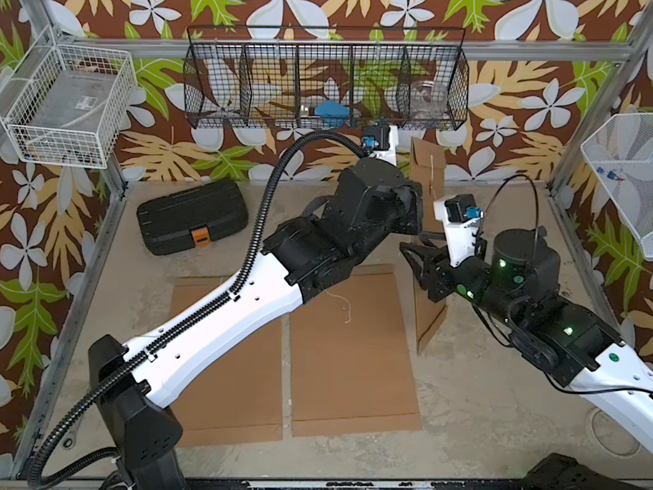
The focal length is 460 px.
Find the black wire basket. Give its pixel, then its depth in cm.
(309, 79), 98.9 cm
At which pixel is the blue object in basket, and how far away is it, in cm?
(333, 114), 95.3 cm
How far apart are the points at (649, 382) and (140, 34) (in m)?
1.017
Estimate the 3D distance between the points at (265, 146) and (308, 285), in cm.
76.1
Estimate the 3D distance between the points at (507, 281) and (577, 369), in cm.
11.3
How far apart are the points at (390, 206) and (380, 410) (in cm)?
51.6
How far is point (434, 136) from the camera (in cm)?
116.2
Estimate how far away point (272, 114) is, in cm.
110.9
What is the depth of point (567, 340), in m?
0.503
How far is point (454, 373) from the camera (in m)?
0.913
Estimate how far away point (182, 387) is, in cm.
45.4
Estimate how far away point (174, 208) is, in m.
1.094
